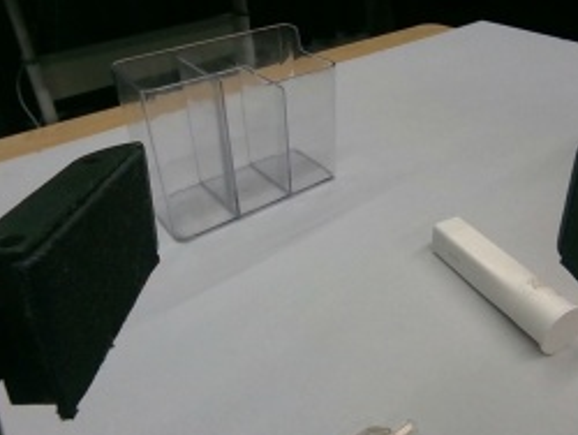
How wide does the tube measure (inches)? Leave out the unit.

1.0

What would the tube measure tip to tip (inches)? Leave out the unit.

3.6

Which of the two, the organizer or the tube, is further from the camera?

organizer

